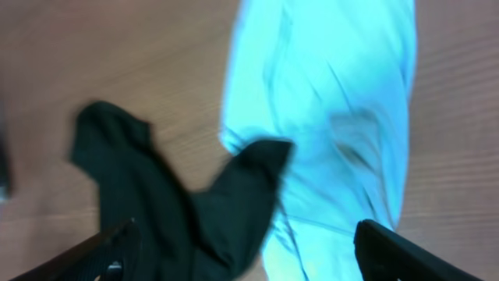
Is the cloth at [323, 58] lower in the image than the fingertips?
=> no
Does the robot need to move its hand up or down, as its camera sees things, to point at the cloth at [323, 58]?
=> up
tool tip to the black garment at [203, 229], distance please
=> 29.3 cm
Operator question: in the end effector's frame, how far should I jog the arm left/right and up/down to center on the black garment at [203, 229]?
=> left 6.4 cm, then down 19.8 cm
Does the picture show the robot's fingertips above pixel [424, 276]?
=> yes
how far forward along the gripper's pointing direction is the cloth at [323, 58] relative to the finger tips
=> 23.5 cm
